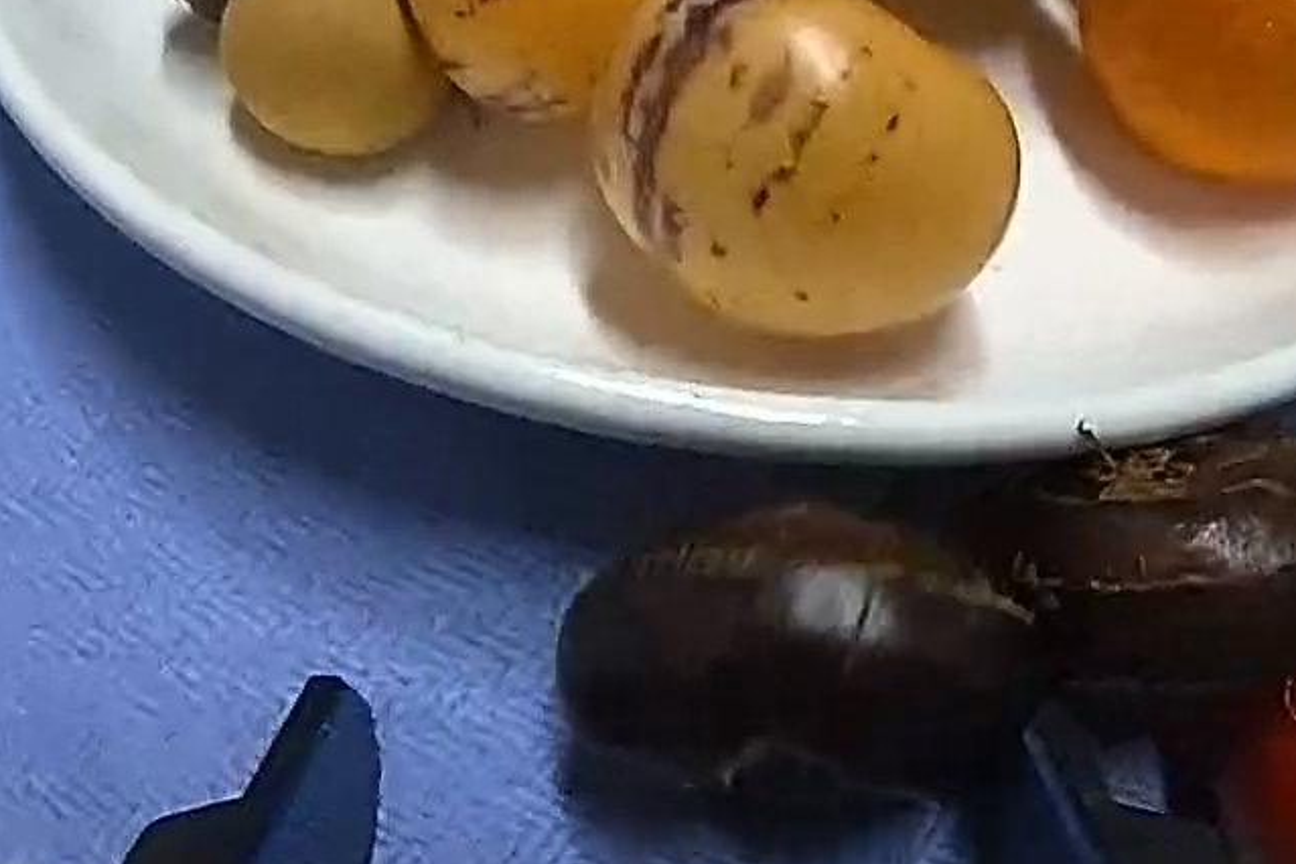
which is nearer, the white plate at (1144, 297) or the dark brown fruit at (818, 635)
I'd say the dark brown fruit.
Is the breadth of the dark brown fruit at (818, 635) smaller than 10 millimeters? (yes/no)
no
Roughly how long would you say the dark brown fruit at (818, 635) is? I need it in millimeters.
It measures roughly 41 millimeters.
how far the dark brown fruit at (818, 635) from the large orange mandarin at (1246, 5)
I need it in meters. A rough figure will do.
It comes to 0.09 meters.
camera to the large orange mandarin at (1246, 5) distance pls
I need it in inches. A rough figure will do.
The depth is 5 inches.
